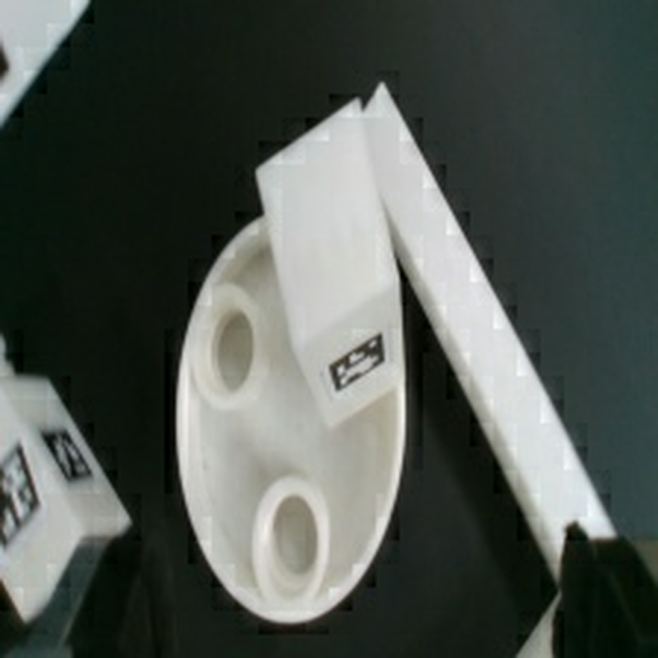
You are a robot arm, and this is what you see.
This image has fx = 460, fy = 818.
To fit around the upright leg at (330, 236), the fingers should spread 36 millimetres.
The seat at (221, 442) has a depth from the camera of 223 millimetres.
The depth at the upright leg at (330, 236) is 142 millimetres.
